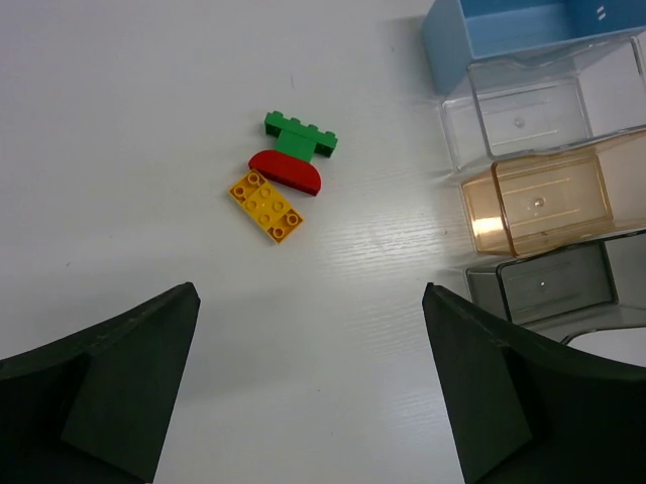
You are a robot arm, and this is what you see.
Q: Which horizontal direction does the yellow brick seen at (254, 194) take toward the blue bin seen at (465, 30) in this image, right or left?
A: Right.
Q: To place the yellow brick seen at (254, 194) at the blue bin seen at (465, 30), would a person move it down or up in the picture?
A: Up.
